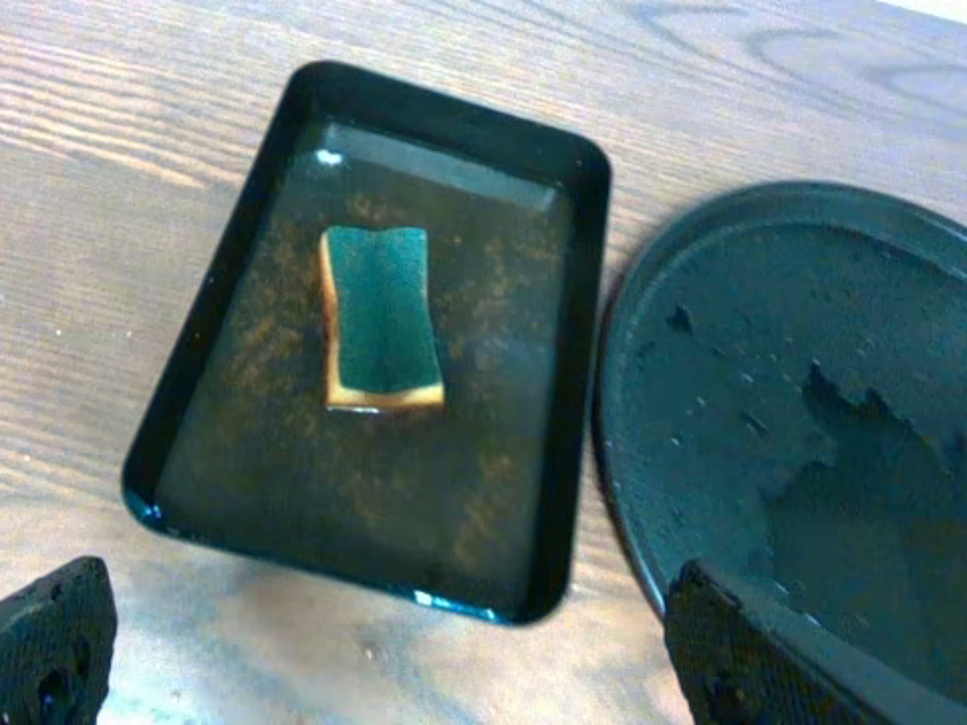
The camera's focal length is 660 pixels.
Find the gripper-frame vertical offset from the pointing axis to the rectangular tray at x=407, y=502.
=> down by 4.8 inches
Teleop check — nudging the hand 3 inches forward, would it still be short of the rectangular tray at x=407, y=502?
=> yes
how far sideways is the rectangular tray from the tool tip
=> right by 0.3 inches
